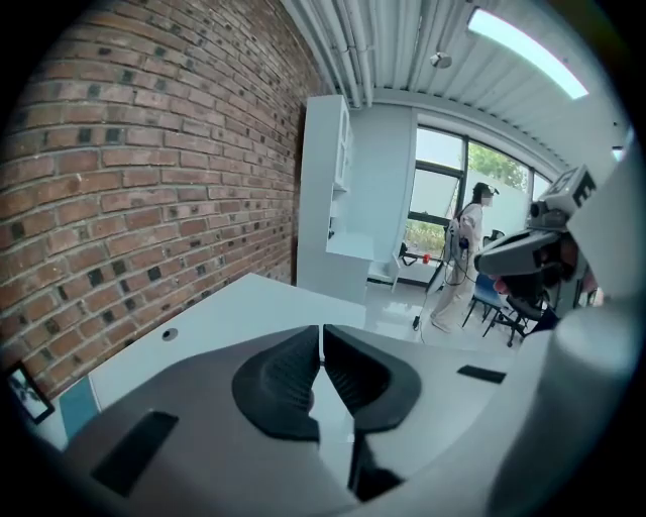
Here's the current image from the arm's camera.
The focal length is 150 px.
Need depth of pixel (328,242) from the camera. [feet]
Answer: 4.5 feet
Need depth of pixel (399,280) from the camera. [feet]
Answer: 7.5 feet
Need depth of pixel (399,156) from the camera. [feet]
Answer: 5.7 feet
Need depth of pixel (442,162) from the camera. [feet]
Answer: 6.1 feet
